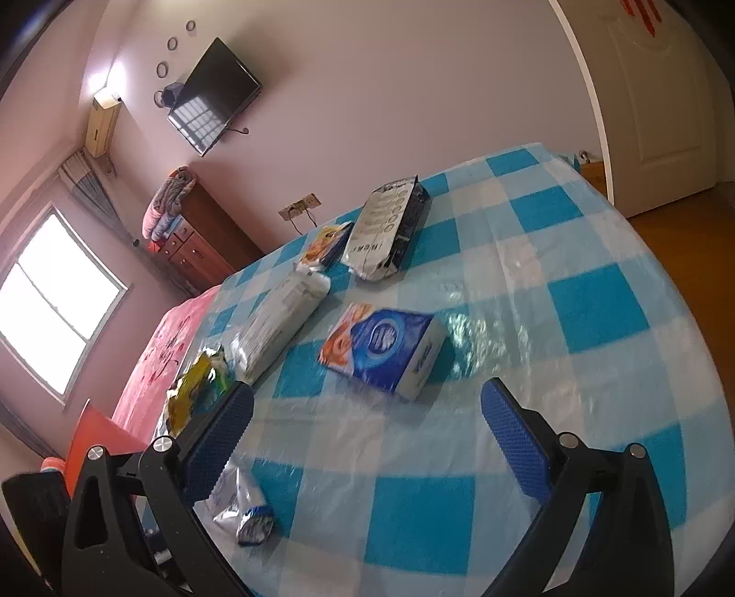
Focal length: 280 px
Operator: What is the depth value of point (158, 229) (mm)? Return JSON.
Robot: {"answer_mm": 1722}
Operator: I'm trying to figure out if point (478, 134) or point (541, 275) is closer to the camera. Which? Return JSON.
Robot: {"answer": "point (541, 275)"}
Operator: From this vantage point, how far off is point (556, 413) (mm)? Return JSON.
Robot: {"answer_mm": 113}
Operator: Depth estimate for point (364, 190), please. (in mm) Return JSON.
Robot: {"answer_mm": 1498}
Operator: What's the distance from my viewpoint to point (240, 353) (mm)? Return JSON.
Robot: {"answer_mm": 279}
